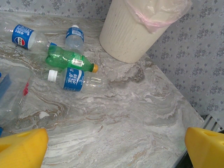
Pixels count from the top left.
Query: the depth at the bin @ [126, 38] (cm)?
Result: Roughly 51.2cm from the viewpoint.
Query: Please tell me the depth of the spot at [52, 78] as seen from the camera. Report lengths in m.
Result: Approximately 0.355m.
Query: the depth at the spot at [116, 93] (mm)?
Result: The camera is 475mm from the spot at [116, 93].
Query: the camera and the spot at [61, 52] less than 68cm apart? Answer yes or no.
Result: yes
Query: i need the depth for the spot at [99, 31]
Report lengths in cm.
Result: Around 67.1cm.
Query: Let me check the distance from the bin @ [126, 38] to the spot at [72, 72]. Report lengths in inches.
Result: Roughly 10.1in in a straight line.
